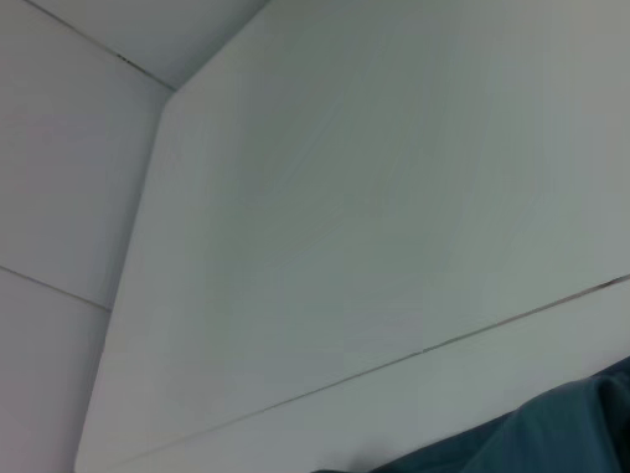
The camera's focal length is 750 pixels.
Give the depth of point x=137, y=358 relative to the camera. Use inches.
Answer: 34.7 inches.
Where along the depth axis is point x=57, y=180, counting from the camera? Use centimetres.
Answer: 103.9 centimetres.
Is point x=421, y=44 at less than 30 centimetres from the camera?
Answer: Nope.
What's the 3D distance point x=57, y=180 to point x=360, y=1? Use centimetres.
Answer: 48.5 centimetres.
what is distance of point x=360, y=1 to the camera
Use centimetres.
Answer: 81.9 centimetres.
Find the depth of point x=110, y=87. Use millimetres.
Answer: 1152 millimetres.
